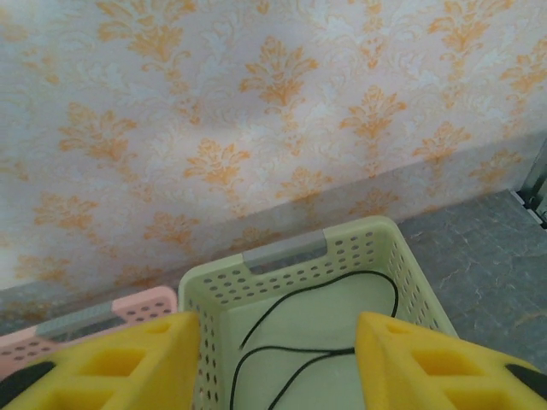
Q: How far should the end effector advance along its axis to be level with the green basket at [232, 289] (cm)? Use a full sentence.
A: The forward distance from the fingertips along the gripper's axis to the green basket at [232, 289] is 20.2 cm.
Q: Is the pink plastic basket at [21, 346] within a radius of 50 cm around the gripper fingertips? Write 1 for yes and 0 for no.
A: 1
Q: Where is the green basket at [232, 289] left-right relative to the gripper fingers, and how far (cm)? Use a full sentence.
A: To be in line with the green basket at [232, 289], the fingertips should slide 4.6 cm left.
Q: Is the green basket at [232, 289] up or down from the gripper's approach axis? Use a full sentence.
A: For pointing at the green basket at [232, 289], the required vertical shift in gripper coordinates is down.
